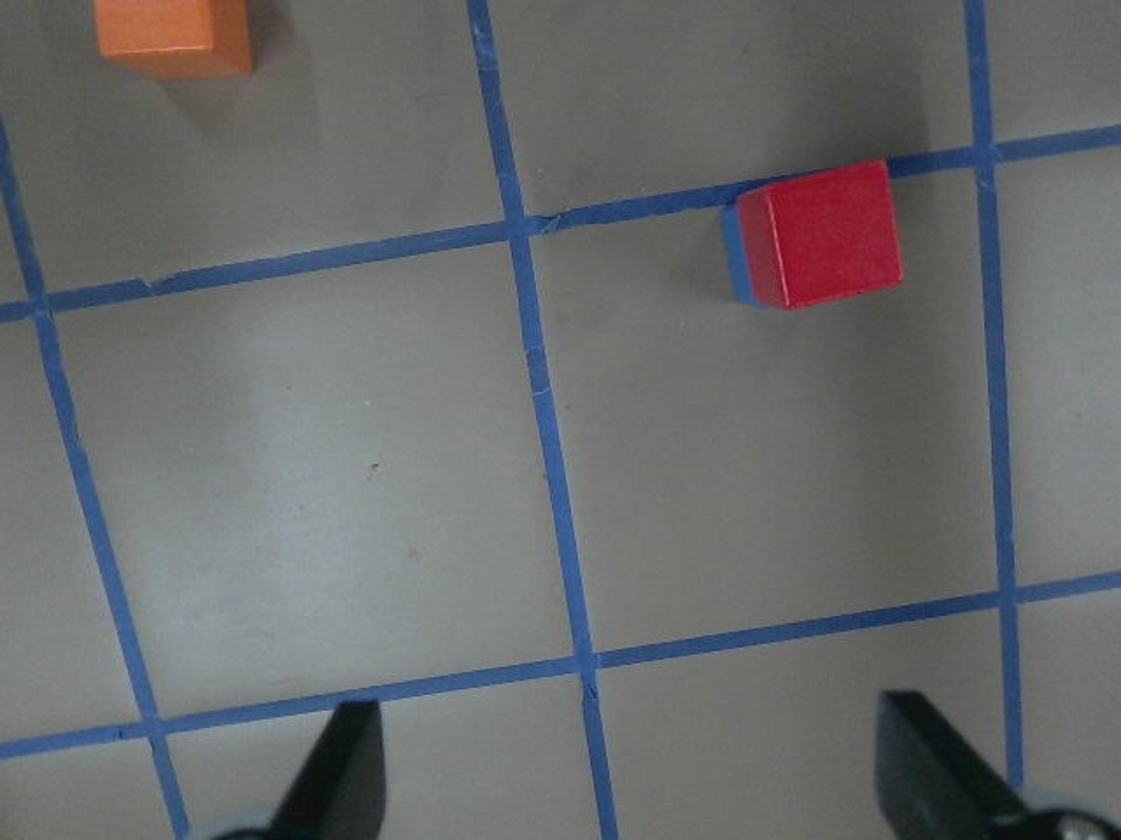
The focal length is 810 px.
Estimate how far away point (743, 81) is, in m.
0.40
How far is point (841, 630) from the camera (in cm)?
45.6
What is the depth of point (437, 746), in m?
0.47
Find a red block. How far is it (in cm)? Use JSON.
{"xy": [820, 233], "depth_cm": 32.4}
